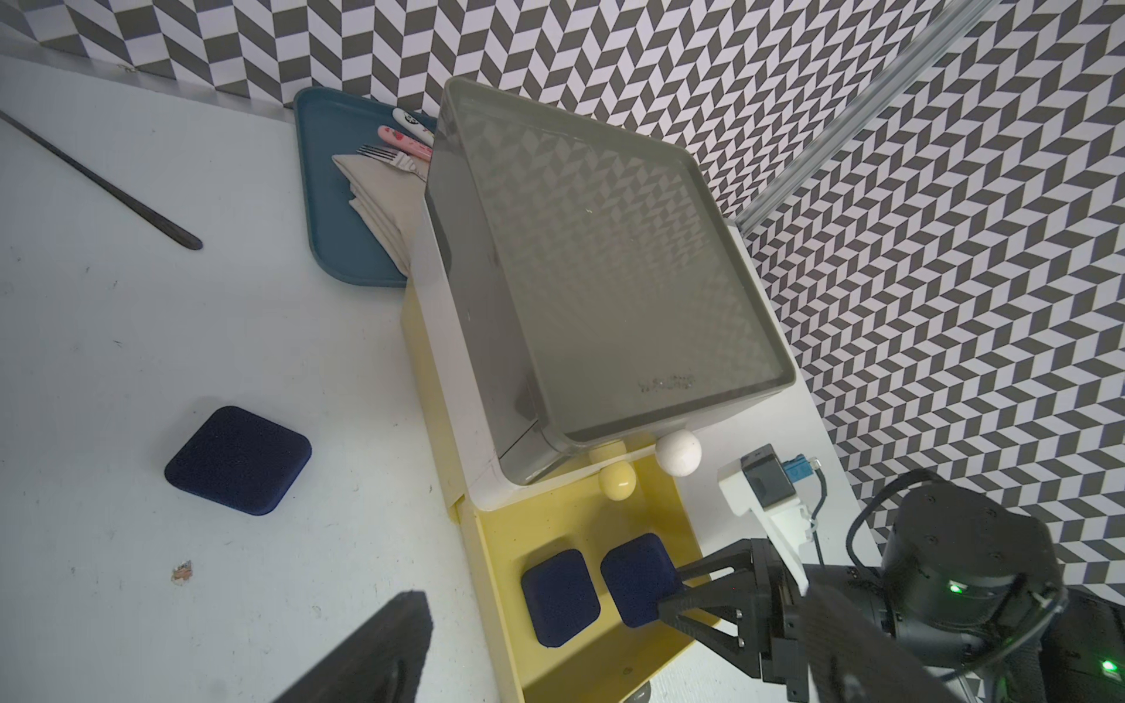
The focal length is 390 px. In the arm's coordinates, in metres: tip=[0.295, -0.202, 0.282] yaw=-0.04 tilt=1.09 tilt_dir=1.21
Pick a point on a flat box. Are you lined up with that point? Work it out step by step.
Flat box: pixel (559, 596)
Going straight down, the gripper lands at: (413, 616)
Offset right in the image: about 0.111 m
Offset up in the image: about 0.015 m
Image right, in the arm's axes = (cos(yaw), sin(yaw)) = (cos(-0.04), sin(-0.04)) = (0.999, -0.040)
Image up, in the arm's axes = (-sin(yaw), cos(yaw)) = (0.040, 0.999)
Move = offset right * image right + offset up * image up = 0.111 * (0.999, -0.040) + 0.015 * (0.040, 0.999) = (0.111, 0.011) m
Goal = tip + move = (0.295, -0.202) + (0.111, 0.011) = (0.406, -0.191) m
Distance to move = sqrt(0.111^2 + 0.011^2) = 0.112 m
Lined up (within 0.02 m)? 0.112 >= 0.02, so no
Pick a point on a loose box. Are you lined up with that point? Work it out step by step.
Loose box: pixel (237, 460)
Going straight down, the gripper lands at: (413, 616)
Offset right in the image: about -0.131 m
Offset up in the image: about 0.085 m
Image right, in the arm's axes = (cos(yaw), sin(yaw)) = (cos(-0.04), sin(-0.04)) = (0.999, -0.040)
Image up, in the arm's axes = (-sin(yaw), cos(yaw)) = (0.040, 0.999)
Move = offset right * image right + offset up * image up = -0.131 * (0.999, -0.040) + 0.085 * (0.040, 0.999) = (-0.127, 0.090) m
Goal = tip + move = (0.295, -0.202) + (-0.127, 0.090) = (0.168, -0.112) m
Distance to move = sqrt((-0.127)^2 + 0.090^2) = 0.156 m
Lined up (within 0.02 m)? 0.156 >= 0.02, so no
